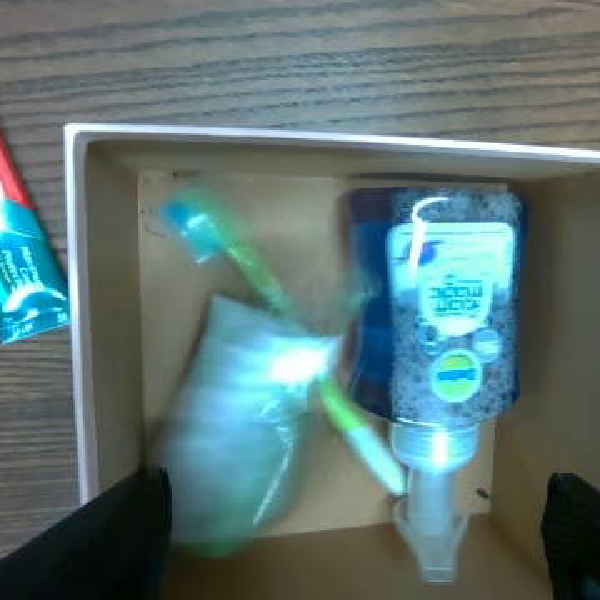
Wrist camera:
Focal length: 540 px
Only counting the approach direction, the container seen at (332, 552) is forward of the fingertip plane by 113 mm.
In the left-right direction, the container seen at (332, 552) is displaced from the claw by 14 mm to the left.
Looking through the wrist camera, the vertical separation between the gripper's forward line and the container seen at (332, 552) is 155 mm down.
